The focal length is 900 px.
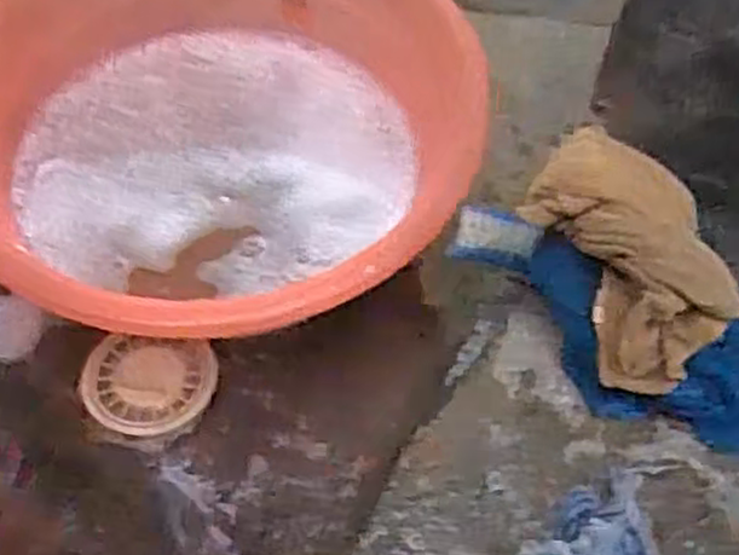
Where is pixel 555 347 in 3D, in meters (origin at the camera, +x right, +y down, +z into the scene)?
(0.124, 0.047, 0.600)

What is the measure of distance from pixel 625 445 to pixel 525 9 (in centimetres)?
61.5

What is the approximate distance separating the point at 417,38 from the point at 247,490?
46.1 centimetres

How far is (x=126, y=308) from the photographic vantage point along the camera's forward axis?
620 mm

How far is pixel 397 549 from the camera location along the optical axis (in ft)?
1.682

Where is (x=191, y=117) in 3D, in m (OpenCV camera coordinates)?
(-0.170, -0.152, 0.854)

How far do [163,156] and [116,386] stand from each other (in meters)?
0.214

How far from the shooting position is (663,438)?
1.862ft

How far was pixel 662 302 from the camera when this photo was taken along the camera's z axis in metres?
0.520

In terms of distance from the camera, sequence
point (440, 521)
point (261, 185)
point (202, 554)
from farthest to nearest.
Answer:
point (261, 185)
point (202, 554)
point (440, 521)

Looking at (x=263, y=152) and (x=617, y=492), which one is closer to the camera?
(x=617, y=492)

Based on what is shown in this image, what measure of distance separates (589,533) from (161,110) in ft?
1.864

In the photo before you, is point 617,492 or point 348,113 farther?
point 348,113

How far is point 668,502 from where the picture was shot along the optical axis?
539 millimetres

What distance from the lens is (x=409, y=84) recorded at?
89.9 centimetres

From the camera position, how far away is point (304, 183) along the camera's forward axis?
797 mm

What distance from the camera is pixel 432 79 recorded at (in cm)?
88.7

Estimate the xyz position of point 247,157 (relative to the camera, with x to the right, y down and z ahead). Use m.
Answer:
(-0.111, -0.109, 0.814)

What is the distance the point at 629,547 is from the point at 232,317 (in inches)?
11.93

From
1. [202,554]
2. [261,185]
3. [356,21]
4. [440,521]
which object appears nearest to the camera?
[440,521]

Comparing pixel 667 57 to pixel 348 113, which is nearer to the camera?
pixel 667 57

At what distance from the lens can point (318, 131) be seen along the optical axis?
0.853 metres

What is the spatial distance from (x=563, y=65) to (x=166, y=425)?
1.829 feet
